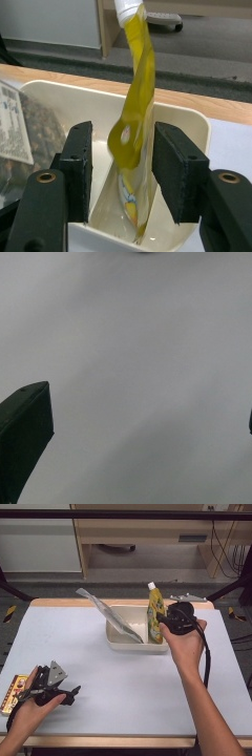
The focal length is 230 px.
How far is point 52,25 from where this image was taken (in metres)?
1.427

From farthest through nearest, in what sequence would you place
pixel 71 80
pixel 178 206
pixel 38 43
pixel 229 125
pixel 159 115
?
pixel 38 43 > pixel 71 80 > pixel 229 125 > pixel 159 115 > pixel 178 206

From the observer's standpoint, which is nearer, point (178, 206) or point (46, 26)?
point (178, 206)

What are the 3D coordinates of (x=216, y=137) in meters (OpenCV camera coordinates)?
(0.130, 0.016, 0.342)

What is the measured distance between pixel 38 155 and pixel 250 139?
0.952ft

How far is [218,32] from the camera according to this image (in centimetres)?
169.5

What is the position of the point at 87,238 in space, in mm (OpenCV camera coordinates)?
(-43, 126, 251)

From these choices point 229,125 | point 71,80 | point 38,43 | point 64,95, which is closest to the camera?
point 64,95

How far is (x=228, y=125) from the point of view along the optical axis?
1.171ft

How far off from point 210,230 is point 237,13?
134.1 centimetres

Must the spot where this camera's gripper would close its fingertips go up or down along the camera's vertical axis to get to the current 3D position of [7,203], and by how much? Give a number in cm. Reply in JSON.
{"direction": "down", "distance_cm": 5.3}

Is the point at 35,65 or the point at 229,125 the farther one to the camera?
the point at 35,65

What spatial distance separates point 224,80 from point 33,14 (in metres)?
1.232

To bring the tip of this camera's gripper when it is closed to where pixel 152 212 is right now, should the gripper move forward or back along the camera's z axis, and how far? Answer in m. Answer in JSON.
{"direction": "forward", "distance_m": 0.157}

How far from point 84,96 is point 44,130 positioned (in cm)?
6.8

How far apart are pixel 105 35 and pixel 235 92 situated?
0.833m

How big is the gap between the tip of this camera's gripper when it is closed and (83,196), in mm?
43

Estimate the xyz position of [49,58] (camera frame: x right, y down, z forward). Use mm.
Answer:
(-530, -472, 1540)

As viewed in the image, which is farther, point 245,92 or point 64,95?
point 245,92

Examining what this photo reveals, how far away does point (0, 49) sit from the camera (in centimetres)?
131.6

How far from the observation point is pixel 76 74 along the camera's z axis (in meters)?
1.423

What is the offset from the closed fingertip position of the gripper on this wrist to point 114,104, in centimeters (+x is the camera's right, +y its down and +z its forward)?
(-1.2, -3.2, 16.4)

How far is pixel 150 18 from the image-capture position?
165.4cm

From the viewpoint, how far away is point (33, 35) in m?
1.517

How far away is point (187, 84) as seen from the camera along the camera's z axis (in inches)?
52.64

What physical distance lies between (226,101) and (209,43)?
52.93 inches

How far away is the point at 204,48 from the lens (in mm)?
1559
